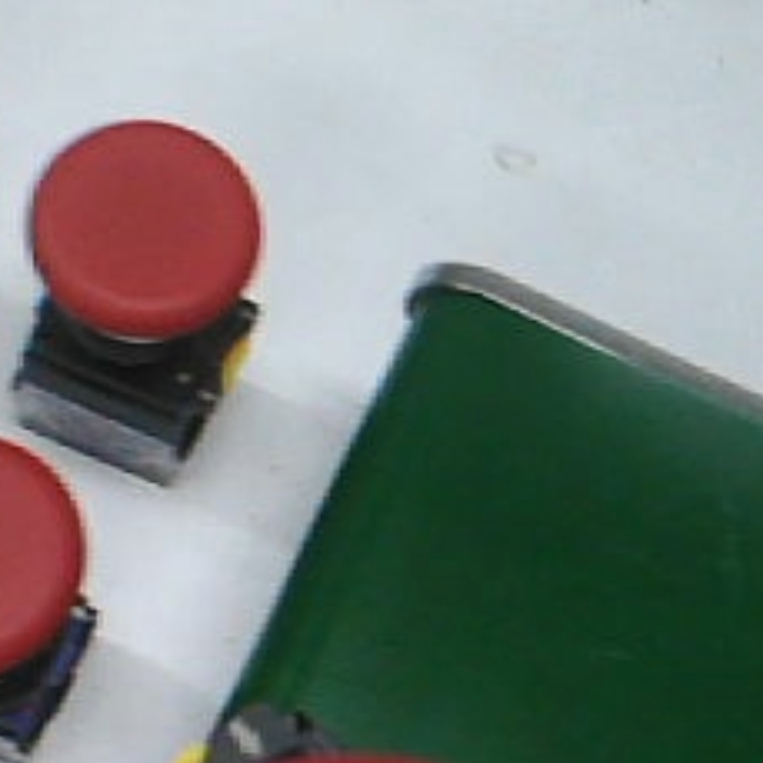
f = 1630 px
1. Before I do anything, I need to know how wide the red button at (148,228) is.
Roughly 3.6 cm
2. Estimate the camera's range to the red button at (148,228).
Roughly 26.2 cm
